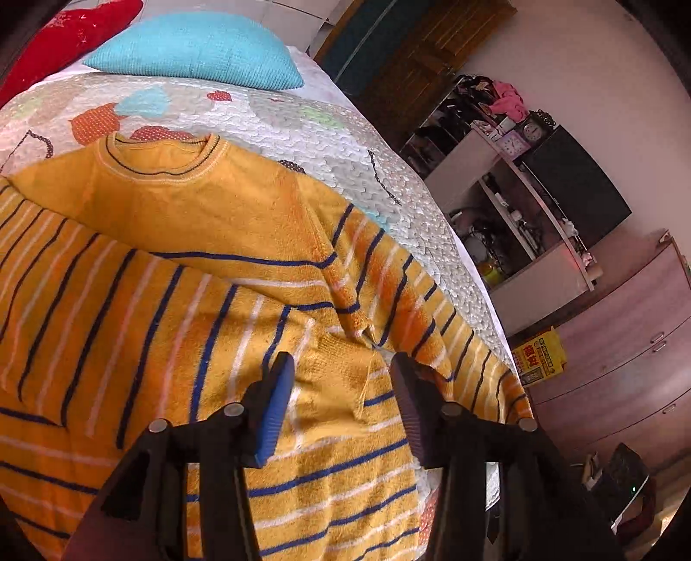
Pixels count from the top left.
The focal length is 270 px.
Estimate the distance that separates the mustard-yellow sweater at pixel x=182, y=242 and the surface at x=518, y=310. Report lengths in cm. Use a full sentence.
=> Going straight from the mustard-yellow sweater at pixel x=182, y=242 to the surface at x=518, y=310 covers 153.2 cm.
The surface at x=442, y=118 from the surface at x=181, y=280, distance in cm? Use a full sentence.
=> The distance of the surface at x=442, y=118 from the surface at x=181, y=280 is about 232.0 cm.
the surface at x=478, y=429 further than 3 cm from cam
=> Yep.
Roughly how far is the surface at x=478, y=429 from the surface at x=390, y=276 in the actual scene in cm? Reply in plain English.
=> Straight-line distance, the surface at x=478, y=429 to the surface at x=390, y=276: 19.3 cm.
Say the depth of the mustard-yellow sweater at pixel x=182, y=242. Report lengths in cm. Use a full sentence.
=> The depth of the mustard-yellow sweater at pixel x=182, y=242 is 17.8 cm.
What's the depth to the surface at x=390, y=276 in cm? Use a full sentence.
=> The surface at x=390, y=276 sits 25.0 cm from the camera.
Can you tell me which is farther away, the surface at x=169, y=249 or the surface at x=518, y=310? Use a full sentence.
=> Of the surface at x=169, y=249 and the surface at x=518, y=310, the one farther from the camera is the surface at x=518, y=310.
